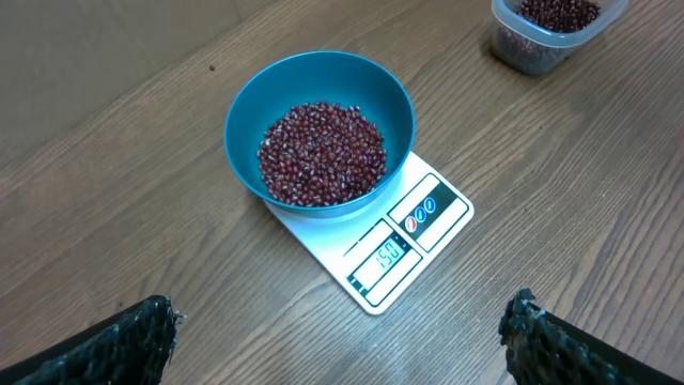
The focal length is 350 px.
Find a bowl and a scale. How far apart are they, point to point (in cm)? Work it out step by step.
Bowl: at (333, 76), depth: about 35.5 cm
Scale: at (376, 245), depth: about 33.6 cm
Difference across the image: about 17.5 cm
Depth difference = 35.5 - 33.6 = 1.9 cm
Total distance = sqrt(difference across the image^2 + depth difference^2) = sqrt(17.5^2 + 1.9^2) = 17.6 cm
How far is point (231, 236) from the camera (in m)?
0.37
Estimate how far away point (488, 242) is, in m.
0.35
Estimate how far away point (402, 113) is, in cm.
32.0
